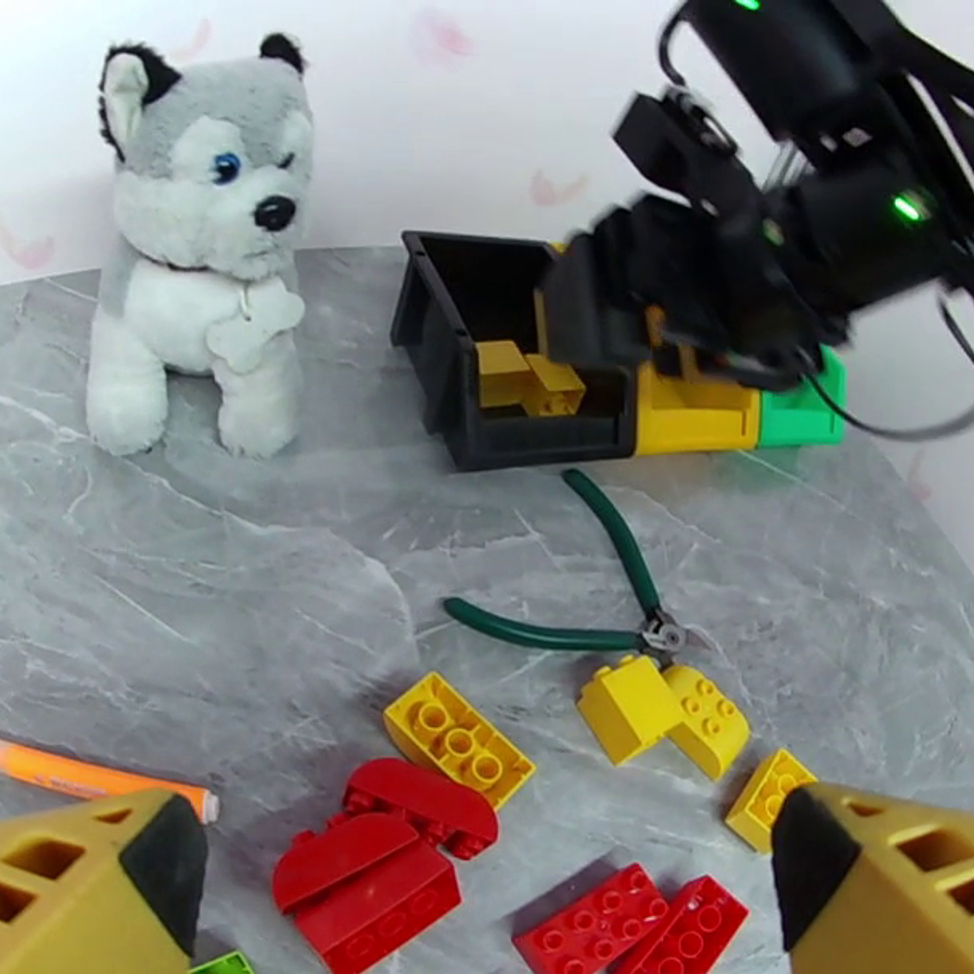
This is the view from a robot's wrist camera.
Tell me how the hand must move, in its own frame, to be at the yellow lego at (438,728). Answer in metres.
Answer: left 0.026; down 0.135; forward 0.150
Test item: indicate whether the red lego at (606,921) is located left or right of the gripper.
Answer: right
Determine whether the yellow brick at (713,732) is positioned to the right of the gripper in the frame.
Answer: Yes.
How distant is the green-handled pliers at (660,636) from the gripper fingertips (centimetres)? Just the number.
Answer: 28.5
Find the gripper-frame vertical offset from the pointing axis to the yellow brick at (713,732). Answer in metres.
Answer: down 0.163
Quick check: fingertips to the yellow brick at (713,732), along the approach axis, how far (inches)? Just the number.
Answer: 6.5
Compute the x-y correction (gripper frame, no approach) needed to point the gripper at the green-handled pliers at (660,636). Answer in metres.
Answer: right 0.092; down 0.147
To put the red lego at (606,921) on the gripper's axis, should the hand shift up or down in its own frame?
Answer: down
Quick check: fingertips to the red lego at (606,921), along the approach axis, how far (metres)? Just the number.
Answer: 0.073
